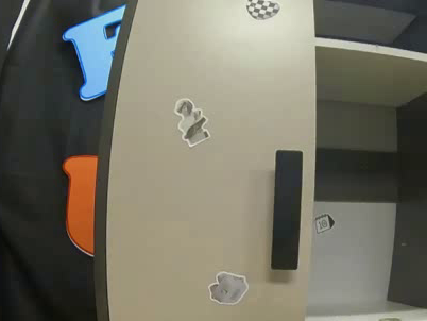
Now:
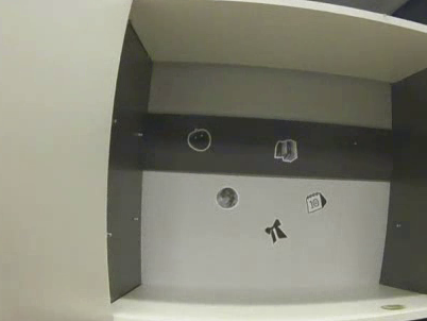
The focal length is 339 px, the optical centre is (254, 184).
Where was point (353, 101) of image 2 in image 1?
[359, 126]
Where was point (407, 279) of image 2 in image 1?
[411, 295]
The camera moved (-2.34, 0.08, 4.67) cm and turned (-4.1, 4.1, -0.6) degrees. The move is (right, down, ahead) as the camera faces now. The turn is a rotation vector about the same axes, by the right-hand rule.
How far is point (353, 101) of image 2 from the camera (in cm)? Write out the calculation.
Same point in image 1: (359, 126)
Lens distortion: too large to triangulate
Estimated depth ≈ 64.8 cm
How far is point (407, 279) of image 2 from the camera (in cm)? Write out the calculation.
Same point in image 1: (411, 295)
Lens distortion: too large to triangulate
Estimated depth ≈ 56.9 cm
